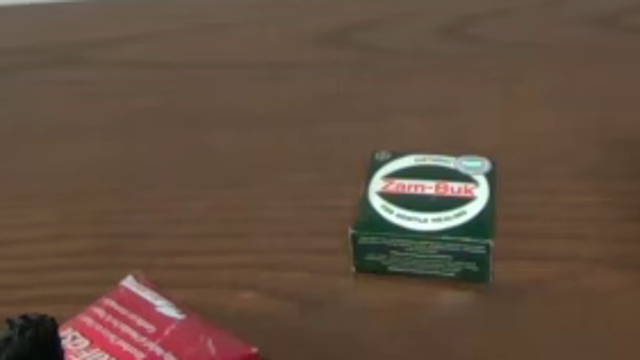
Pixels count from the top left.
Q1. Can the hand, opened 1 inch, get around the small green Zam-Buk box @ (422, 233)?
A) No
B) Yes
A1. A

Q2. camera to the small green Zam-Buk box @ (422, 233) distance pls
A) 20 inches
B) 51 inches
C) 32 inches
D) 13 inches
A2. D

